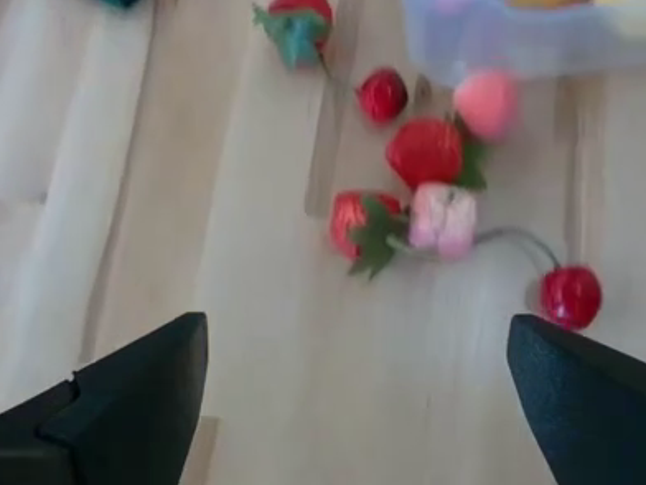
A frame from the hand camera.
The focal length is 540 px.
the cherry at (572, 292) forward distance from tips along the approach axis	9.2 centimetres
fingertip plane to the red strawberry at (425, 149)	12.6 centimetres
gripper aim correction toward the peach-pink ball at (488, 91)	right: 6.4 centimetres, up: 3.9 centimetres
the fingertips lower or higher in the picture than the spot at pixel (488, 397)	higher
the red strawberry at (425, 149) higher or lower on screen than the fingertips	higher
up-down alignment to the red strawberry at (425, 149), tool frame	up: 1.6 centimetres
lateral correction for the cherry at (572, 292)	right
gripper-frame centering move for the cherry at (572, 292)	right: 9.2 centimetres, down: 3.3 centimetres
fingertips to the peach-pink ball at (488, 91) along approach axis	13.7 centimetres
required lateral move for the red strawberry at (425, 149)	right
